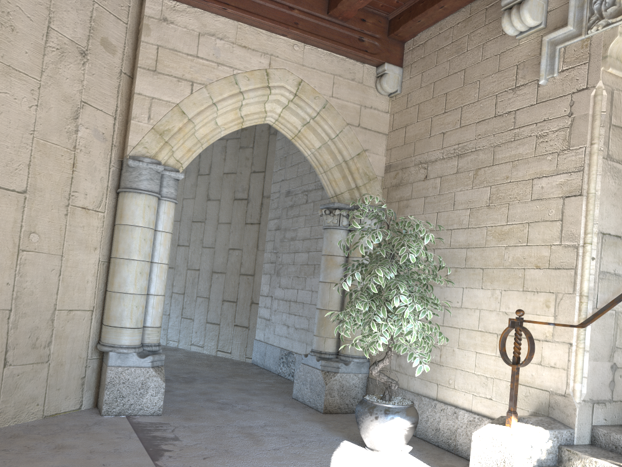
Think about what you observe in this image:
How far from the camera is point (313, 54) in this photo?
4541 mm

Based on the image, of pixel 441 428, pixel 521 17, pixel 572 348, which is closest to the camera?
pixel 572 348

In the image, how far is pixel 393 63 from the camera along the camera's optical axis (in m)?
4.74

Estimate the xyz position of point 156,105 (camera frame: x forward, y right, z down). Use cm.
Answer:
(394, -109, -90)

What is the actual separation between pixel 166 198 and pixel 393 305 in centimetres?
188

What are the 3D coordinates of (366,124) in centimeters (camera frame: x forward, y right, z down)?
(475, 47, -93)

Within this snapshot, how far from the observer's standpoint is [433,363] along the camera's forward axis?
12.8 feet

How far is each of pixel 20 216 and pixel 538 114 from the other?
314 cm

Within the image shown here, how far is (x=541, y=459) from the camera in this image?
2736mm

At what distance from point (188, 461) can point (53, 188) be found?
184 cm

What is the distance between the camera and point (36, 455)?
108 inches

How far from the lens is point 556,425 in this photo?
2865 mm

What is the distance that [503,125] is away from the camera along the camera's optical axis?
143 inches

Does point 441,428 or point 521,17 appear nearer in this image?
point 521,17

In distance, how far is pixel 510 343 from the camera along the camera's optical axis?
3318mm

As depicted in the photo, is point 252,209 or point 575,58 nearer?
point 575,58

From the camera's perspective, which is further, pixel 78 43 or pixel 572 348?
pixel 78 43

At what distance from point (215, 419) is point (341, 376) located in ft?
3.66

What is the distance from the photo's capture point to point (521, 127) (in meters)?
3.50

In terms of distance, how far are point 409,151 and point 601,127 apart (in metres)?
1.67

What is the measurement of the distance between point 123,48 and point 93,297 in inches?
69.3

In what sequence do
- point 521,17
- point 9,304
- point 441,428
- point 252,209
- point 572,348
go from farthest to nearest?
point 252,209
point 441,428
point 521,17
point 9,304
point 572,348

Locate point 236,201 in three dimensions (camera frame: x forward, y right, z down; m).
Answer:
(7.37, -0.99, -0.42)
